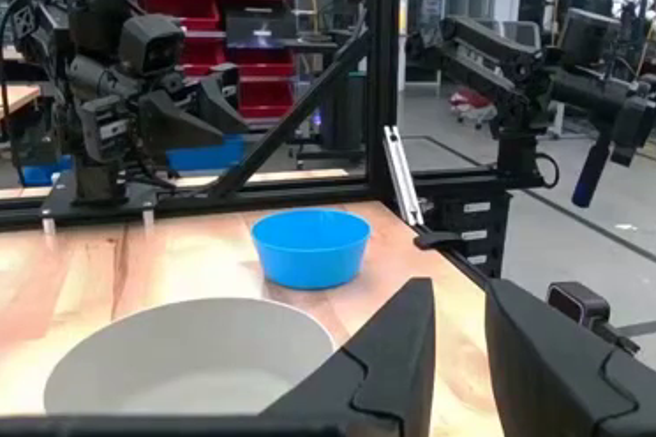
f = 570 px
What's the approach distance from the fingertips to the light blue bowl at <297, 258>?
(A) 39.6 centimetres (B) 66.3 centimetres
(A)
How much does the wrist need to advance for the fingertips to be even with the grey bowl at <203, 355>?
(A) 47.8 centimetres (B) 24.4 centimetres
(B)
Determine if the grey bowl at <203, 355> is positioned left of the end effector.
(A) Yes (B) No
(A)
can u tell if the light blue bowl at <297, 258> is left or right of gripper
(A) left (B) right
(A)
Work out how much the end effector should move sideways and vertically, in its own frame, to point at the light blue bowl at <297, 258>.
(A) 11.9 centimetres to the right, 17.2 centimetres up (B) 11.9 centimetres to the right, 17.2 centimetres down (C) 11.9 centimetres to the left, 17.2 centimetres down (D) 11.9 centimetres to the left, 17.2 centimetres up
(C)
